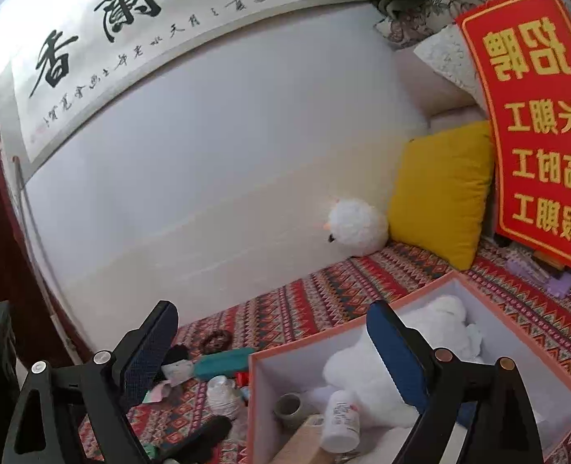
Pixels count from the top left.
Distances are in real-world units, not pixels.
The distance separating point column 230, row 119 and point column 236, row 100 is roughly 67 millimetres.
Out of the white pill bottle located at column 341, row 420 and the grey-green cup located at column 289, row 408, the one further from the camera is the grey-green cup.
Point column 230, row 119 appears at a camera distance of 732 millimetres.
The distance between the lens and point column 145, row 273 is 803 millimetres.
